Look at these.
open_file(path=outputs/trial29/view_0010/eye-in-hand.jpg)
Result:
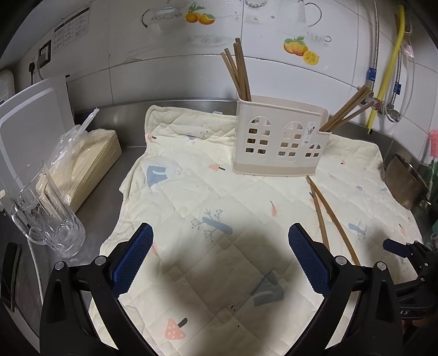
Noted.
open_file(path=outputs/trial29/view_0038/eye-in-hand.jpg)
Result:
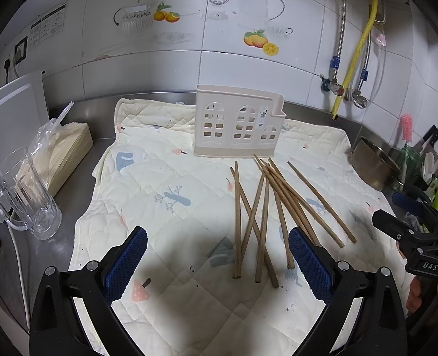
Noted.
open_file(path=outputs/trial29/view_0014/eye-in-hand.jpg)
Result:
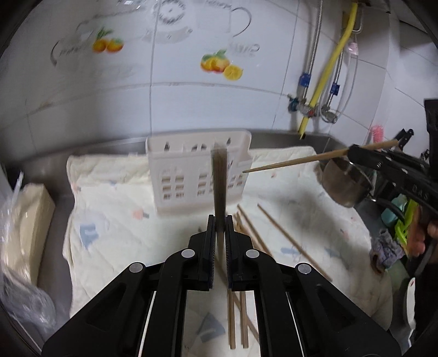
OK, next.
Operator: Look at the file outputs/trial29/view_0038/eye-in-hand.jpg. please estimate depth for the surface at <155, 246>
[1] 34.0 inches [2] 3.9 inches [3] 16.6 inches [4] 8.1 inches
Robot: [4] 8.1 inches
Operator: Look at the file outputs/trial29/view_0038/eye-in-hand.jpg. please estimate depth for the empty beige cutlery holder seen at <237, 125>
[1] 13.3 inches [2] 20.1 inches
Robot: [1] 13.3 inches
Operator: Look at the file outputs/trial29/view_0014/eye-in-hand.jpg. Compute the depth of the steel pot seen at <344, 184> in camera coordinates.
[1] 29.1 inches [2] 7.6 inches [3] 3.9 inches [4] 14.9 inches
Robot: [4] 14.9 inches
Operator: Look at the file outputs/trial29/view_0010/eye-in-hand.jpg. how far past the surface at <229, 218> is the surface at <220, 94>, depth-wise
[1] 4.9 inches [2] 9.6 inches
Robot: [1] 4.9 inches
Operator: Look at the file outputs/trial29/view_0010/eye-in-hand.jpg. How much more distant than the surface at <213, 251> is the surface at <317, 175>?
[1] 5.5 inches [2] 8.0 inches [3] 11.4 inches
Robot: [1] 5.5 inches
